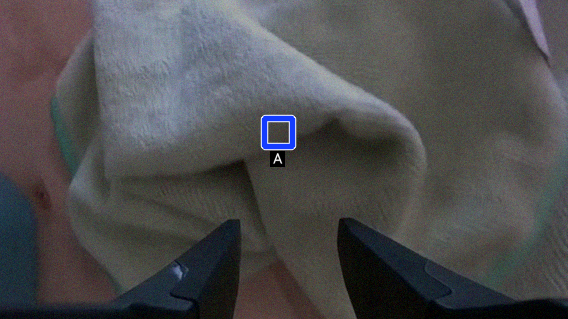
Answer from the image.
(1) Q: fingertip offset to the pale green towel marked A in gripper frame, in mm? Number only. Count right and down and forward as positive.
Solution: (-7, -33, 11)
